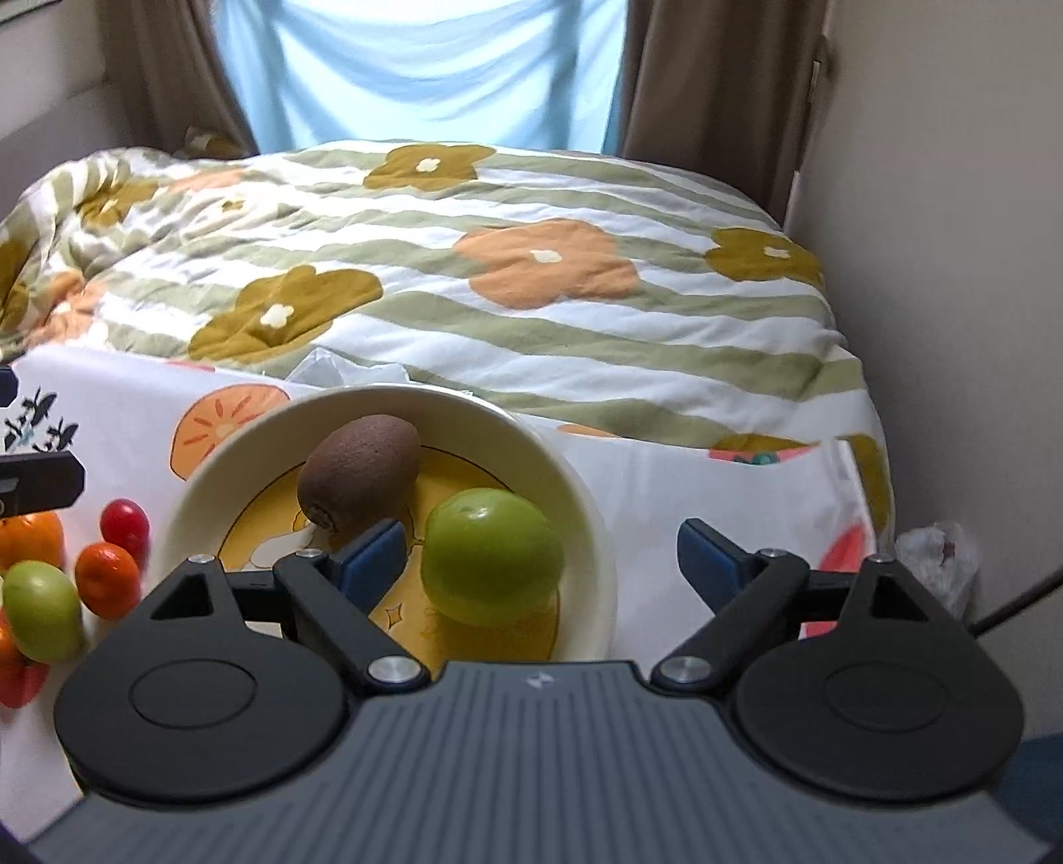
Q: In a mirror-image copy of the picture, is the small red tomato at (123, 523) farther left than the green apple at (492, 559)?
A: no
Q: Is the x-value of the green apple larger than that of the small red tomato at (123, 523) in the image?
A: yes
